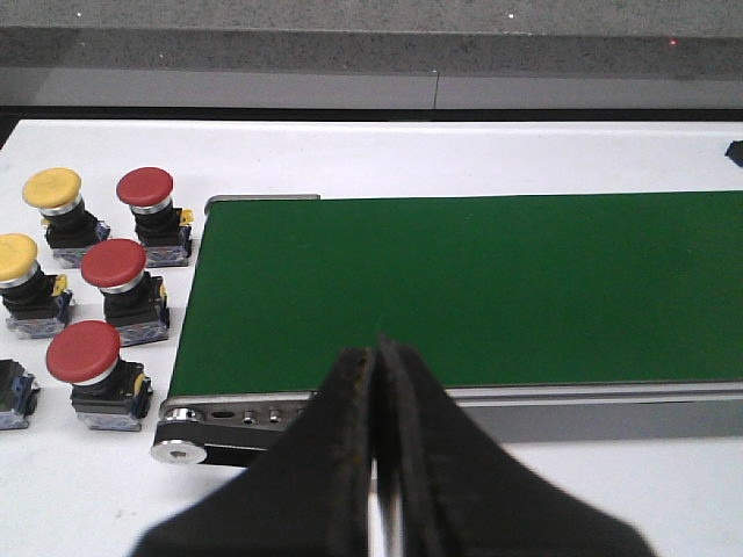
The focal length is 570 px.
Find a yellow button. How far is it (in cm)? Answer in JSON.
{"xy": [52, 188], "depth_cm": 39.3}
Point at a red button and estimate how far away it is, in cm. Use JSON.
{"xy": [84, 351], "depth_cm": 31.2}
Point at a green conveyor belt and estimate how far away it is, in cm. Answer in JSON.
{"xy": [618, 287], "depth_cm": 35.2}
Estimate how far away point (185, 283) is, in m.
0.437
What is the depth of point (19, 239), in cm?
36.2
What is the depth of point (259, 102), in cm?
56.8
